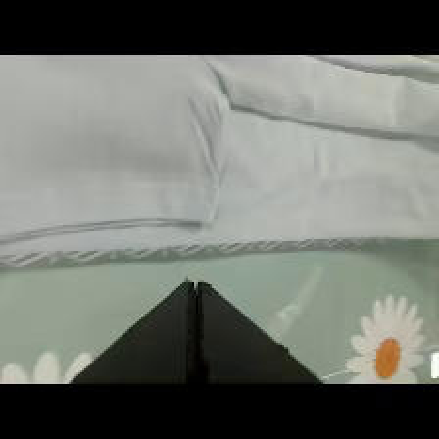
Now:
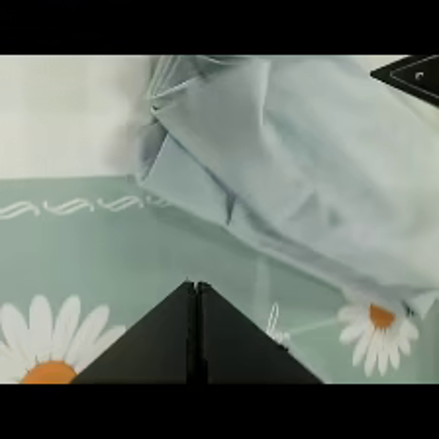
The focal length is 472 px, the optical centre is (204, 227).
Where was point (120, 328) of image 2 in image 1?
hidden
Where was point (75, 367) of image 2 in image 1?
hidden
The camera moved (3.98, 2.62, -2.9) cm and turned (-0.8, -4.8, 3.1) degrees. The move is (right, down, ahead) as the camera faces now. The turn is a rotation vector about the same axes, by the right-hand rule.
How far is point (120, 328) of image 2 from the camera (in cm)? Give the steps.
In image 1: hidden, so can't triangulate
Depth ≈ 31.9 cm
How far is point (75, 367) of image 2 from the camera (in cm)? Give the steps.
In image 1: hidden, so can't triangulate
Depth ≈ 30.3 cm
